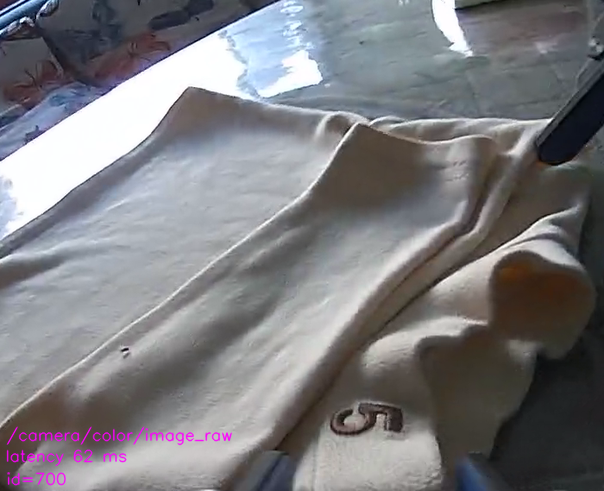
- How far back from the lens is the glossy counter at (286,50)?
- approx. 53.0 cm
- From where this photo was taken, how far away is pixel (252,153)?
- approx. 38.0 cm
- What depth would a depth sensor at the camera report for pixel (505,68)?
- approx. 37.8 cm
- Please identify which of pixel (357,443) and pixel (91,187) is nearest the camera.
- pixel (357,443)
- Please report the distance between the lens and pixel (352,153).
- approx. 28.6 cm
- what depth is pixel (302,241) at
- approx. 26.4 cm
